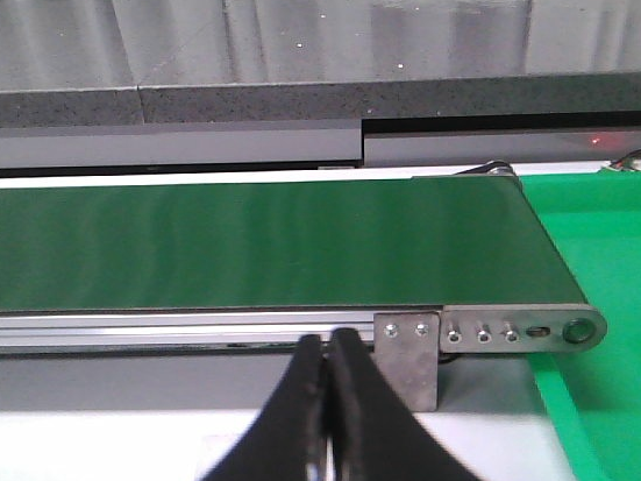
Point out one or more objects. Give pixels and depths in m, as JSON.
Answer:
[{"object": "green tray", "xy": [629, 301], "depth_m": 0.392}]

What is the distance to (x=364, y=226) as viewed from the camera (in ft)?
1.187

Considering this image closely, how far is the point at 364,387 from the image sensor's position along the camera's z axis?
3.54 inches

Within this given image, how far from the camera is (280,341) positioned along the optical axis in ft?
0.997

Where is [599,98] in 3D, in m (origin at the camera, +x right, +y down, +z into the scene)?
(0.266, -0.135, 0.543)

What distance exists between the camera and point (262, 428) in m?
0.080

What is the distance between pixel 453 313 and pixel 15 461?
241 millimetres

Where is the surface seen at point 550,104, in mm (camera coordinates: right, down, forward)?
(221, -131, 548)

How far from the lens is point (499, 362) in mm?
353

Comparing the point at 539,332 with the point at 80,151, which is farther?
the point at 80,151

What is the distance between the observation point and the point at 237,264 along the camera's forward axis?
331 millimetres

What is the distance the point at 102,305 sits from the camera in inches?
12.03

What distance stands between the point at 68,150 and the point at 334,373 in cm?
58.9

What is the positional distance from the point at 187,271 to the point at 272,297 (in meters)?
0.057

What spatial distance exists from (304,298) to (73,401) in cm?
15.6

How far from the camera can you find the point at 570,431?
0.898ft

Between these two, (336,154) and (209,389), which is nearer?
(209,389)

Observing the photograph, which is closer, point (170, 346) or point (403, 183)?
point (170, 346)
